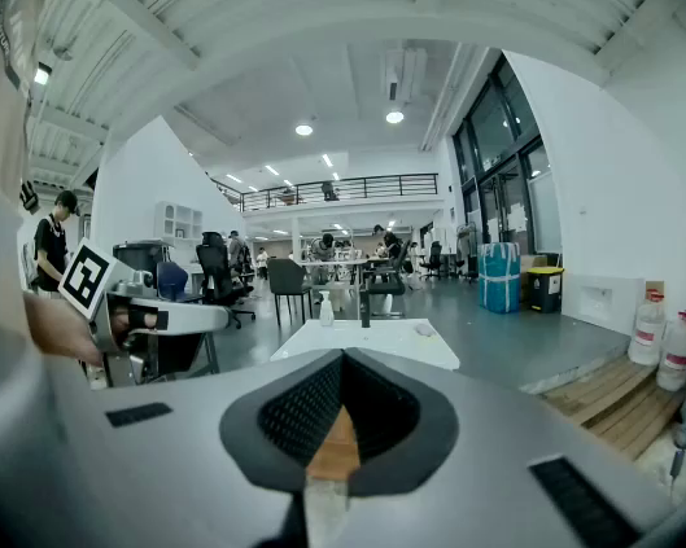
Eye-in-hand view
(1) distance camera point (497, 298)
Solution: 218 cm
(2) I need the actual distance from point (477, 340) to the spot at (423, 331), not the on-screen one.
Solution: 135 cm
(3) Is point (451, 324) at less than 100 cm from the camera? Yes or no?
Solution: No
(4) Which sits in front relative to the camera, point (437, 114) or the spot at (423, 331)?
Solution: The spot at (423, 331)
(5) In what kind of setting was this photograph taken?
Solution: A large indoor workspace with a mezzanine
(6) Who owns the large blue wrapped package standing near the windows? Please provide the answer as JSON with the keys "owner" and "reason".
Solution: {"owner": null, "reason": "The owner of the package cannot be determined from the photograph."}
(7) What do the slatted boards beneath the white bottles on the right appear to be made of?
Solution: Wood
